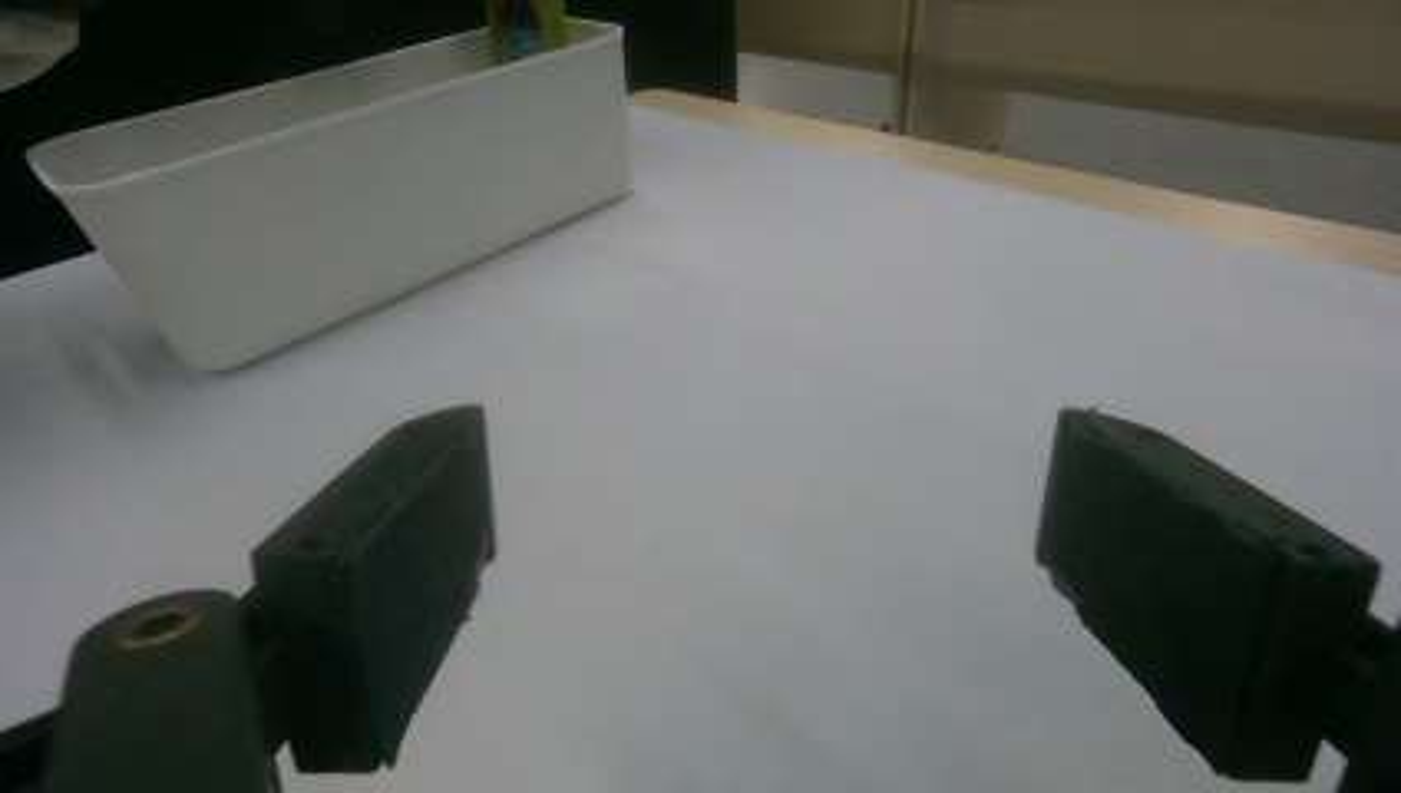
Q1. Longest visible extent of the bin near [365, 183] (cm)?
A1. 25.6 centimeters

